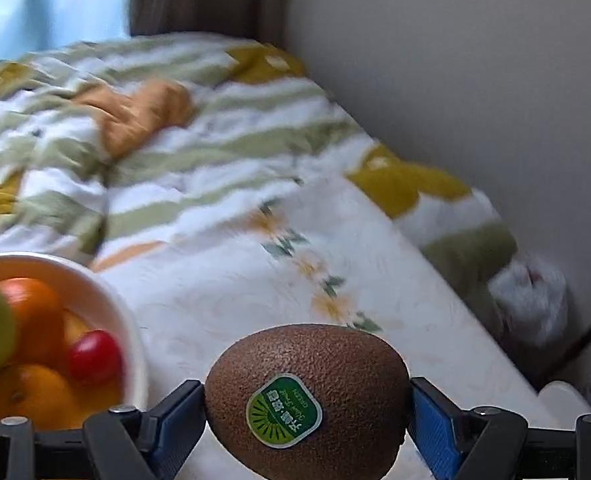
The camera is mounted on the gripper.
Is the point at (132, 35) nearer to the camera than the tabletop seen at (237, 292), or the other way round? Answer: the tabletop seen at (237, 292)
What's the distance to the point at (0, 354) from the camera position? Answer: 0.203 metres
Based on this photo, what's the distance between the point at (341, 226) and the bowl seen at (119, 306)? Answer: 0.192 metres
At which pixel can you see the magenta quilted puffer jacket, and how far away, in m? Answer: not in the image
